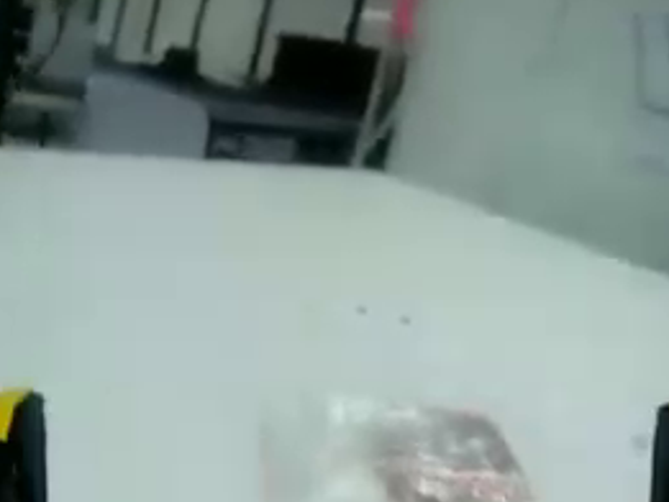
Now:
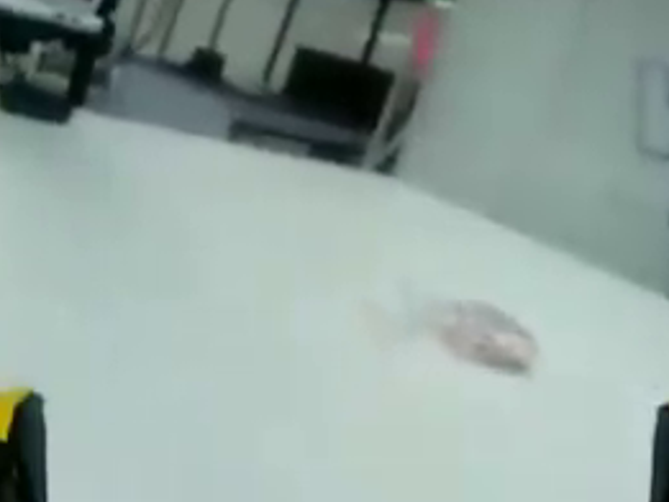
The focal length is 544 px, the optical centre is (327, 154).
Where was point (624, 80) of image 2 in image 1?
[621, 36]
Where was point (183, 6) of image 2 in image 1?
[161, 5]
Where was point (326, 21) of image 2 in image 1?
[307, 5]
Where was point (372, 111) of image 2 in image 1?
[361, 93]
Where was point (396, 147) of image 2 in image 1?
[387, 130]
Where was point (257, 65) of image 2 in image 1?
[242, 57]
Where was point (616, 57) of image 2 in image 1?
[610, 12]
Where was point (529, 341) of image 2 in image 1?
[516, 481]
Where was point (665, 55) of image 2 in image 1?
[663, 6]
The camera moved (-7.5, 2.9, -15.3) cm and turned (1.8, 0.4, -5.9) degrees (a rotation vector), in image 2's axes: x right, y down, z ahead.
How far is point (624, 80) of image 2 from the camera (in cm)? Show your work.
In image 1: (621, 36)
Lens distortion: too large to triangulate
Depth by eye: about 319.8 cm
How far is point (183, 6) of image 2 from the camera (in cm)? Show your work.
In image 1: (161, 5)
Lens distortion: too large to triangulate
Depth by eye: about 562.0 cm
